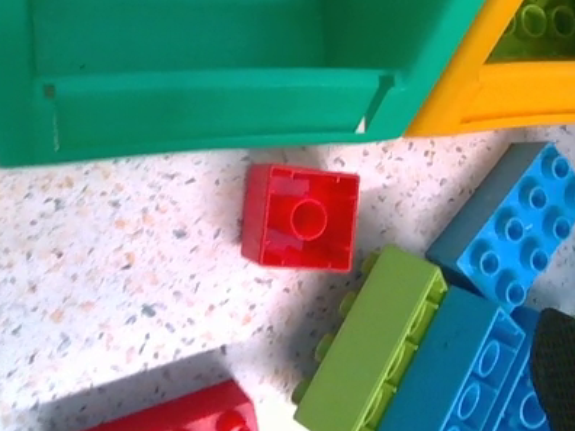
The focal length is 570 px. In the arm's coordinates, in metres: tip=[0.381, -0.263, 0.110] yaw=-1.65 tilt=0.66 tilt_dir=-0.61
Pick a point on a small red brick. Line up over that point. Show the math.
Small red brick: pixel (298, 216)
Spot straight below the gripper: (154, 264)
Offset right in the image ≈ 0.043 m
Offset up in the image ≈ 0.015 m
Image right, in the arm's axes = (cos(yaw), sin(yaw)) = (cos(-1.65), sin(-1.65)) = (-0.079, -0.997)
Image up, in the arm's axes = (-sin(yaw), cos(yaw)) = (0.997, -0.079)
Move = offset right × image right + offset up × image up = 0.043 × (-0.079, -0.997) + 0.015 × (0.997, -0.079) = (0.012, -0.044) m
Goal = tip + move = (0.381, -0.263) + (0.012, -0.044) = (0.393, -0.307) m
Distance to move = √(0.012² + (-0.044)²) = 0.046 m
Lined up before moving (within 0.02 m)? 0.046 ≥ 0.02, so no
